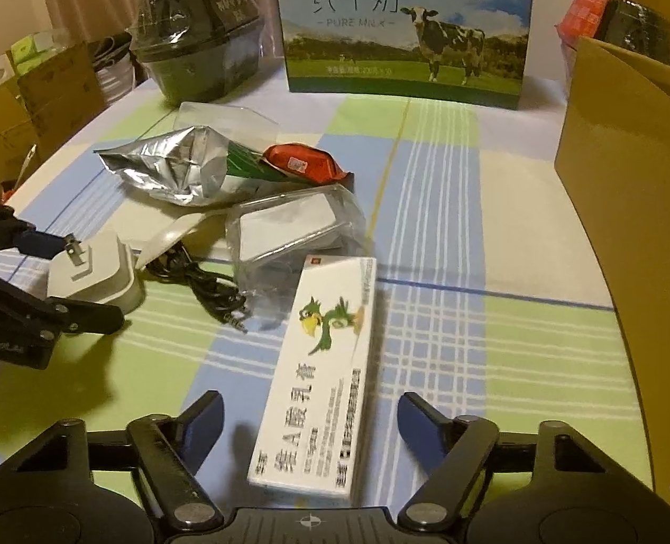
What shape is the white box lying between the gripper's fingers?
It is a long, narrow rectangular box.
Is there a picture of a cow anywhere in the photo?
Yes, there is.
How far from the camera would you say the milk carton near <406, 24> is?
0.356 metres.
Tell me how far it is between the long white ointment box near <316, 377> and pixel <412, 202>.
0.166 metres.
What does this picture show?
A robot gripper reaches over a checked tablecloth holding a slim white box, a charger, a black cable, shiny packaging and several other boxes and containers.
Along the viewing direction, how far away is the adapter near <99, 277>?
0.211 metres.
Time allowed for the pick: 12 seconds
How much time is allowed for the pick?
The pick is allowed 12 seconds.
